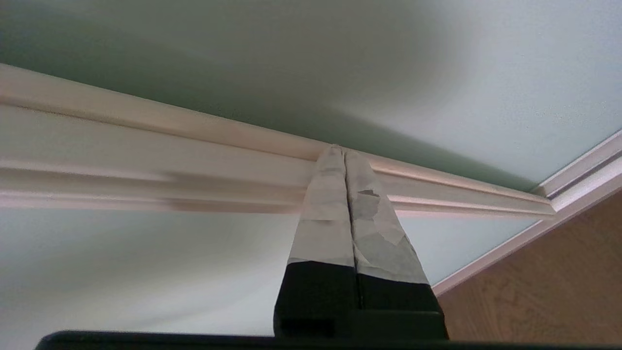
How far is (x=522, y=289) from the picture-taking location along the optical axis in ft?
1.744

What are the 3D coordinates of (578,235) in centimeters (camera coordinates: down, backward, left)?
(9.5, -49.0, -42.2)

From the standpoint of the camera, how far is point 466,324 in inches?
23.10

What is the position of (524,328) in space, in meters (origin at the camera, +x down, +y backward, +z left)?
(0.257, -0.520, -0.358)

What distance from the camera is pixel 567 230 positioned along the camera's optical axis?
502mm

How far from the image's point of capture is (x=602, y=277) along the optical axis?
462 millimetres

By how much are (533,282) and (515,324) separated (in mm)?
80

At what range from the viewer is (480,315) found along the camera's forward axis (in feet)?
1.879

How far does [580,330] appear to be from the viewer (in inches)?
18.48

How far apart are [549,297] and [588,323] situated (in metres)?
0.054

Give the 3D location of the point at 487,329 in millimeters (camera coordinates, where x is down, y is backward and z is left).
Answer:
(279, -560, -317)

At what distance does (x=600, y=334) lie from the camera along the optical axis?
453 mm

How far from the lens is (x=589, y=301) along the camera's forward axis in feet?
1.535

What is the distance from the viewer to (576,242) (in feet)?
1.610
